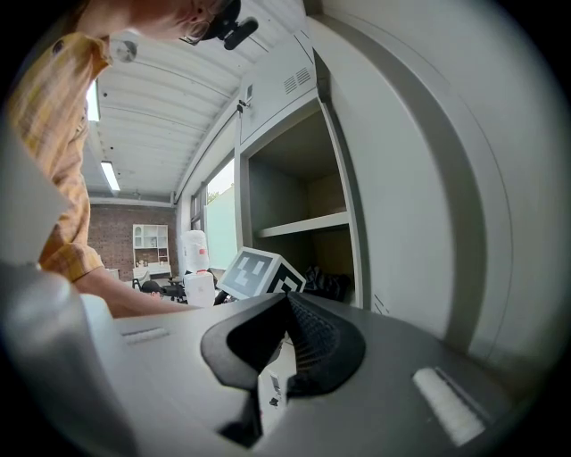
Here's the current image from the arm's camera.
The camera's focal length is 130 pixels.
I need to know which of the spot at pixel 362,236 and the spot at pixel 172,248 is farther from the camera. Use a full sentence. Between the spot at pixel 362,236 and the spot at pixel 172,248, the greater distance from the camera belongs to the spot at pixel 172,248.
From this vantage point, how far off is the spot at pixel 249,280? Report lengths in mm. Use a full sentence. The spot at pixel 249,280 has a depth from the camera of 146 millimetres.
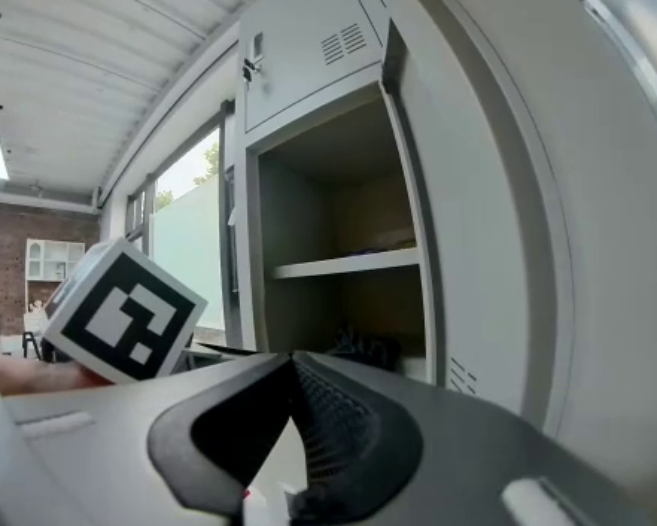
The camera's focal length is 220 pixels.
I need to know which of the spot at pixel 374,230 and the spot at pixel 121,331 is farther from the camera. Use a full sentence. Between the spot at pixel 374,230 and the spot at pixel 121,331, the greater distance from the camera belongs to the spot at pixel 374,230.
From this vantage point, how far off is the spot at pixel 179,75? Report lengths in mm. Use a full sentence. The spot at pixel 179,75 has a depth from the camera of 1189 millimetres.
